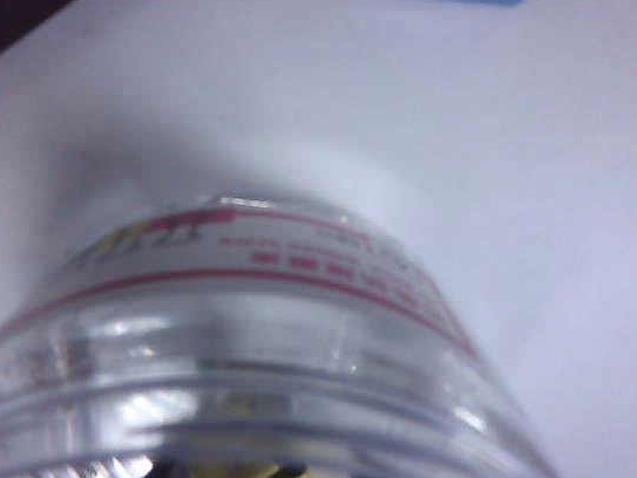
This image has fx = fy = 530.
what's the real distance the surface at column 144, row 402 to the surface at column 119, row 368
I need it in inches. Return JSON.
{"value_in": 0.3}

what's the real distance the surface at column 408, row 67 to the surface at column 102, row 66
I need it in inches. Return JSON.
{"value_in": 2.0}

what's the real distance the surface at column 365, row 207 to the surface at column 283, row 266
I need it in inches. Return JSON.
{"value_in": 0.8}

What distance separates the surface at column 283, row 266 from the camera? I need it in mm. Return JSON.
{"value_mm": 97}

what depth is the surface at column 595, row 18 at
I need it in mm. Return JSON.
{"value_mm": 90}

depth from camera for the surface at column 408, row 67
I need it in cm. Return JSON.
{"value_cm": 9.1}

